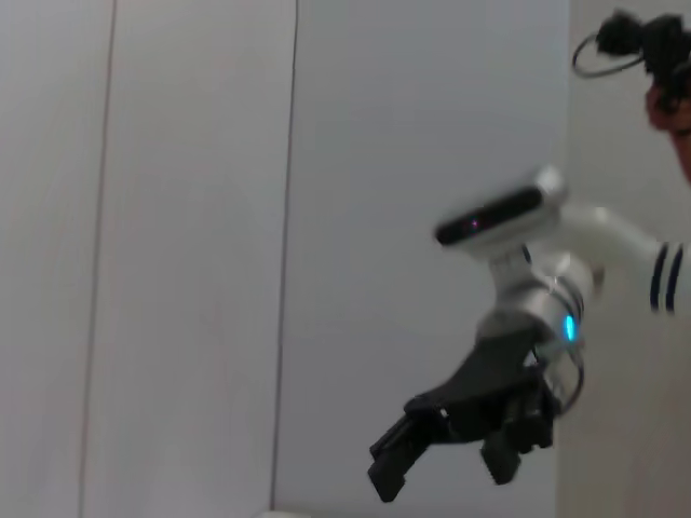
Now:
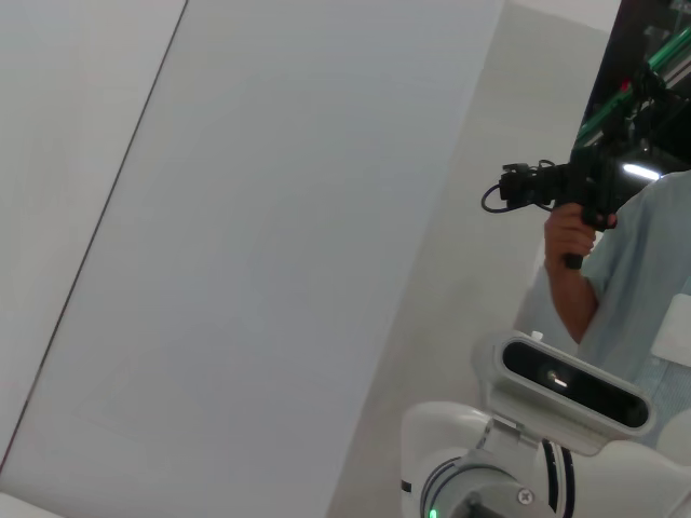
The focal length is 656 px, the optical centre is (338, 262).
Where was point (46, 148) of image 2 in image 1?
[229, 229]
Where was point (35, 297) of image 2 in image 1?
[256, 347]
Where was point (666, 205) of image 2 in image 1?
out of view
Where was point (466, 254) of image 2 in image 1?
[640, 192]
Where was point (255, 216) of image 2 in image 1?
[406, 227]
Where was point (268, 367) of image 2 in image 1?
[459, 354]
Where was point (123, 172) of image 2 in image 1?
[290, 227]
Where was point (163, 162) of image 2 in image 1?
[318, 208]
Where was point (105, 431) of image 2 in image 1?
[342, 442]
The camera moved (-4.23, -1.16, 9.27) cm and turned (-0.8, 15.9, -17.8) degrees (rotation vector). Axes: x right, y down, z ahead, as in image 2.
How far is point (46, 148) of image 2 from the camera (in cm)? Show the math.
Match in image 1: (229, 229)
Lens distortion: small
Without the rotation = (229, 229) rotated by (0.8, -15.9, 17.8) degrees = (49, 152)
Parallax in y = 152 - 148 = 4 px, too small to triangulate
Depth by eye ~ 67.3 cm
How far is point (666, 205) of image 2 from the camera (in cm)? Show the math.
Match in image 1: out of view, so can't triangulate
Depth by eye ~ 120.5 cm
